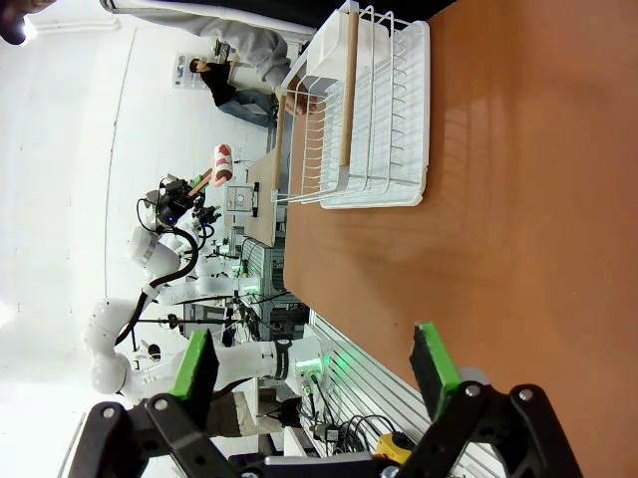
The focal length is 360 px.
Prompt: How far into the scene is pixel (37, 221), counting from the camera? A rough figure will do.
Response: 3162 mm

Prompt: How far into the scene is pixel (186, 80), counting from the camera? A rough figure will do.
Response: 3554 mm

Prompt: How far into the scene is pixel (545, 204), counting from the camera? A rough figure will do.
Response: 329 mm

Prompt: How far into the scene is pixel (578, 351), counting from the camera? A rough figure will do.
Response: 275 mm

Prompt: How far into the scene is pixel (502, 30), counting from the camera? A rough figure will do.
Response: 368 mm

